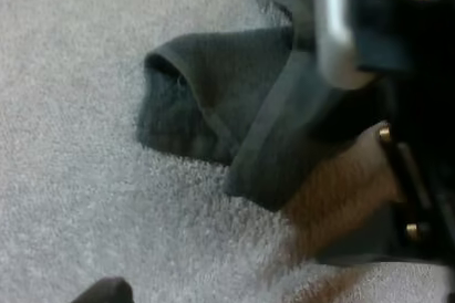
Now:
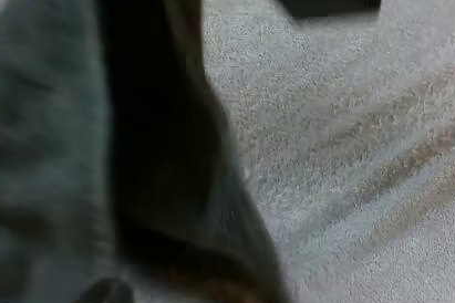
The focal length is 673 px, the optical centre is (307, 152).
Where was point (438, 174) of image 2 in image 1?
hidden
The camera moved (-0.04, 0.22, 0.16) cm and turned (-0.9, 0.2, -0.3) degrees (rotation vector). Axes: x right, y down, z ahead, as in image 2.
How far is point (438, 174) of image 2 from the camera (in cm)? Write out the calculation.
In image 1: hidden, so can't triangulate
Estimated depth ≈ 43.9 cm
